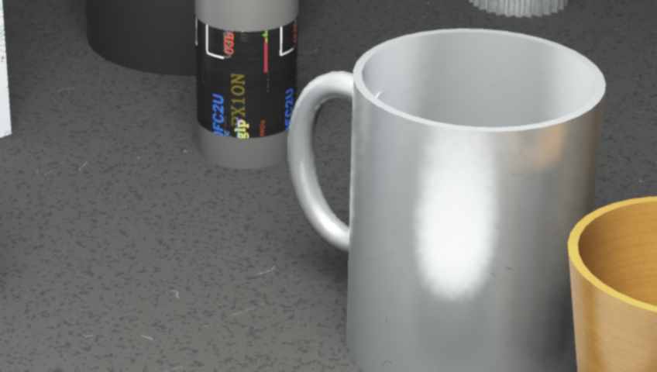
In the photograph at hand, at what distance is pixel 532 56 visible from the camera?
665 millimetres

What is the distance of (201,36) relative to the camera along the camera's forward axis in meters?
0.79

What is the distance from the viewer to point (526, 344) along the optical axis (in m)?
0.64

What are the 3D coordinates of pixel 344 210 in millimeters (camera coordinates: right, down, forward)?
(7, 10, 771)

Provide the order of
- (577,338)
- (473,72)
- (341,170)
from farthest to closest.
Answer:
(341,170) > (473,72) > (577,338)

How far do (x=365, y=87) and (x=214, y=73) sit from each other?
0.18 metres

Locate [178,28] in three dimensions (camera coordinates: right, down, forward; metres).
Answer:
(-0.072, -0.075, 0.880)

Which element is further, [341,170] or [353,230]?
[341,170]

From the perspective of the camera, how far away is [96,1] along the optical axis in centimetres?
89.9

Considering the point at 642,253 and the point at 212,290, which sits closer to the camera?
the point at 642,253

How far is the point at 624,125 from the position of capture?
0.85m

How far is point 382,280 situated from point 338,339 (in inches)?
2.09

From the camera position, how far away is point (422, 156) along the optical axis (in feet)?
1.98

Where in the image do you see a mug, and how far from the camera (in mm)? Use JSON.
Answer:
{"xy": [459, 198], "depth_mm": 606}

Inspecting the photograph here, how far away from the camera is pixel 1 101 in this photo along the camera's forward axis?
819mm

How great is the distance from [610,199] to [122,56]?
0.26 metres

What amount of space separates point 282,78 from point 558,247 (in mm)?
204

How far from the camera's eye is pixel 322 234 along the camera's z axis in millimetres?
697
